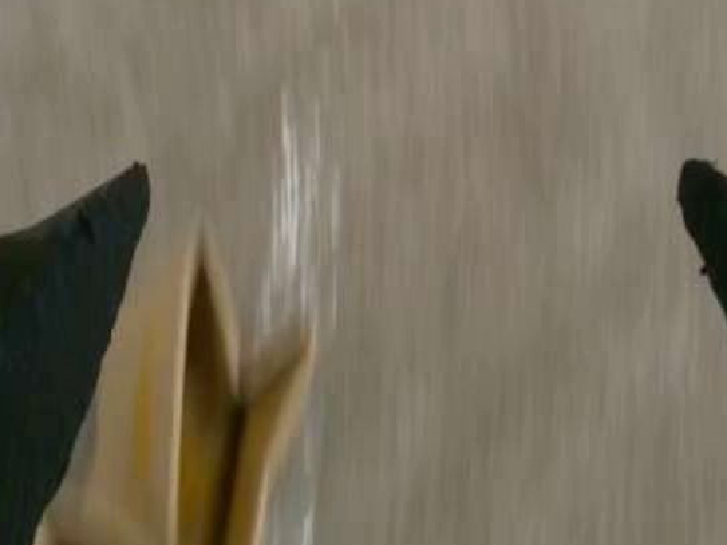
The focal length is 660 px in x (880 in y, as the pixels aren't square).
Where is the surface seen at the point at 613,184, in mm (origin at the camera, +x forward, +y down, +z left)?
(423, -44, -164)

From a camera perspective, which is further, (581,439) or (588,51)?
(588,51)

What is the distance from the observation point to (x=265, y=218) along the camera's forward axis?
0.36 metres

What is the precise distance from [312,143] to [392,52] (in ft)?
0.25

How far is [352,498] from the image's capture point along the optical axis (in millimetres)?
329

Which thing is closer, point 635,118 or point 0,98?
point 0,98

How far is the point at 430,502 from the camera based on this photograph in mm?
336

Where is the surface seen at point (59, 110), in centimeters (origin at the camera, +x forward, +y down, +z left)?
(35.7, -6.8, 16.9)

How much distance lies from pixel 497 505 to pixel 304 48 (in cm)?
23.0

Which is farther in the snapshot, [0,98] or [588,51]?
[588,51]

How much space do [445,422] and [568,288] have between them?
0.339ft

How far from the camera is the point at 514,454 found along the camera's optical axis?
35.3cm

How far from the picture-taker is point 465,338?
0.37m

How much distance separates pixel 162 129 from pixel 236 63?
0.06m

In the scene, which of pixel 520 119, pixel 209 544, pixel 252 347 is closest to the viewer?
pixel 209 544

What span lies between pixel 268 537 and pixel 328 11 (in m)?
0.24

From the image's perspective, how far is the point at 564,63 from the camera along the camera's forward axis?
44.6 cm

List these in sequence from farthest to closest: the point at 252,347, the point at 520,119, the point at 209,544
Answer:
the point at 520,119
the point at 252,347
the point at 209,544

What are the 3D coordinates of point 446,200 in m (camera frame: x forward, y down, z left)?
(0.392, -0.033, -0.050)

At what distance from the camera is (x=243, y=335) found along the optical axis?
34.1 centimetres

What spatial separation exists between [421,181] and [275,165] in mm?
88

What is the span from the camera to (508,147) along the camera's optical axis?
16.28 inches

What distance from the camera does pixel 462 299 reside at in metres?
0.37
